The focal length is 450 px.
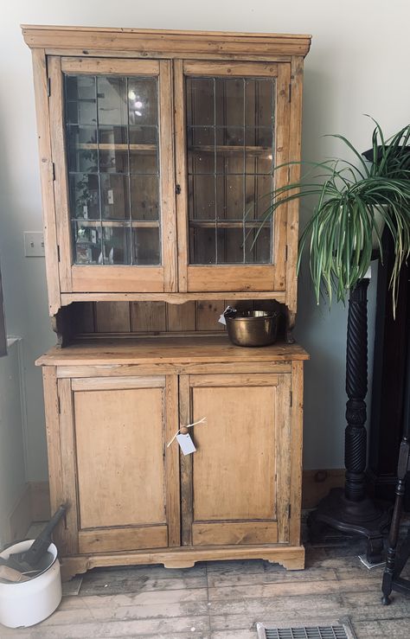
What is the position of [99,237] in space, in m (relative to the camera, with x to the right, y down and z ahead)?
(-0.39, -0.30, 1.67)

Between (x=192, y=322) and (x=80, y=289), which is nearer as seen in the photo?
(x=80, y=289)

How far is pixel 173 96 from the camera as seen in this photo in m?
1.60

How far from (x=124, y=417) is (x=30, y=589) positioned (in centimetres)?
64

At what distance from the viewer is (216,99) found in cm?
164

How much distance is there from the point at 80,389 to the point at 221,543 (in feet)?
2.66

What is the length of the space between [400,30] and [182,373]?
1.71 meters

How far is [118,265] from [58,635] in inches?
49.9

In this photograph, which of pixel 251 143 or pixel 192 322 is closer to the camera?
pixel 251 143

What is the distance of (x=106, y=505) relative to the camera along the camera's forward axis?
67.7 inches

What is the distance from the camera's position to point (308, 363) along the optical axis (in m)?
2.15

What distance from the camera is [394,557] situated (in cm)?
158

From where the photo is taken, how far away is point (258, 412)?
172 centimetres

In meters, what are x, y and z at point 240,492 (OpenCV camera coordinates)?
(0.13, 0.67, 1.75)

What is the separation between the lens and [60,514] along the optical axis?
167 centimetres

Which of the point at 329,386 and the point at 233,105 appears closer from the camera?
the point at 233,105

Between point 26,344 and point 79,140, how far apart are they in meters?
0.92

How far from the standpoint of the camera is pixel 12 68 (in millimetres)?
1829

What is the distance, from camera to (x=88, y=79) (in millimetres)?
1587

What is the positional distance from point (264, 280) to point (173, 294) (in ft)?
1.14

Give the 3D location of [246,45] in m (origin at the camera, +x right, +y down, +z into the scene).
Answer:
(0.14, -0.95, 1.57)
